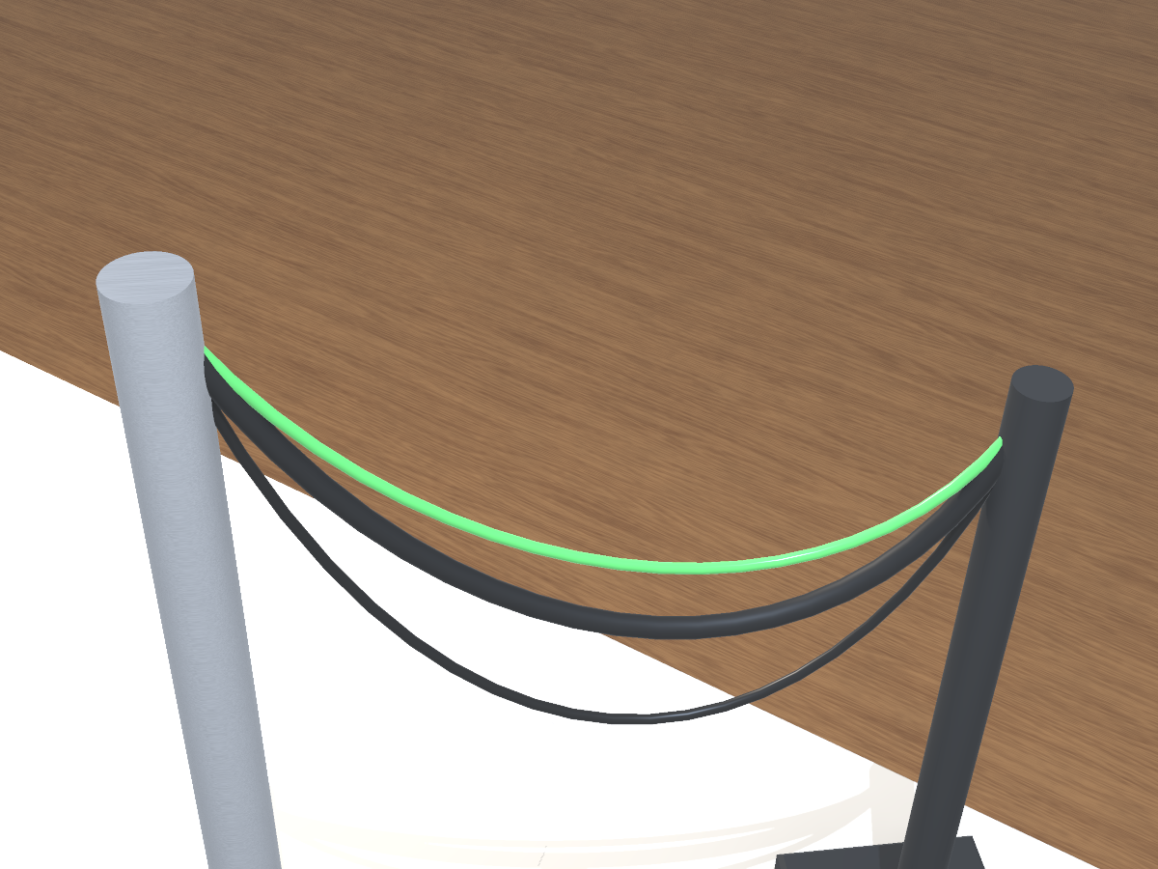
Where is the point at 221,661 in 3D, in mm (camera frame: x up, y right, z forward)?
(-65, -103, 478)

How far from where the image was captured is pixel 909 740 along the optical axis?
6.053ft

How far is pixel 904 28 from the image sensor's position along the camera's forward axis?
3.267 m

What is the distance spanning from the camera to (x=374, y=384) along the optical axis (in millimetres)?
2330

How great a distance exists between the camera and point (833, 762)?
71.6 cm

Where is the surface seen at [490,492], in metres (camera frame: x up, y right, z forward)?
(-0.076, -0.115, 2.155)

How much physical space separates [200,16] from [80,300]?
98.0cm

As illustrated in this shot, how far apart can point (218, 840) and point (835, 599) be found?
210 mm

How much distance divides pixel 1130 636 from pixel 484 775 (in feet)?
4.769

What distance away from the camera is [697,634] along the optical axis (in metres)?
0.508

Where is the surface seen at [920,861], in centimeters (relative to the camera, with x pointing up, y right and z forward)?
(-15.2, 12.2, 59.2)

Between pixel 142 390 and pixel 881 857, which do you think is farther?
pixel 881 857

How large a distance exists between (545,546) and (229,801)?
133 millimetres

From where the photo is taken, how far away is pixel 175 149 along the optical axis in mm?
2833

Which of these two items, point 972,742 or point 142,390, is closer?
point 142,390

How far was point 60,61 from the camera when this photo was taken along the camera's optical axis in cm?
307.8

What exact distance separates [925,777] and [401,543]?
21.5 cm

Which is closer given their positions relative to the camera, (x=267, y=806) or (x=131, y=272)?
(x=131, y=272)

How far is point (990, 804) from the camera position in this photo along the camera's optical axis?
1.777 metres

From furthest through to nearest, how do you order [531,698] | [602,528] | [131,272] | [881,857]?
[602,528] > [881,857] > [531,698] > [131,272]

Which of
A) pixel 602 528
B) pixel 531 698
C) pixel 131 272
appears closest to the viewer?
pixel 131 272

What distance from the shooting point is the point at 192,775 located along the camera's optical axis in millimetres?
514

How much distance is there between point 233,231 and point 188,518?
2.264 metres
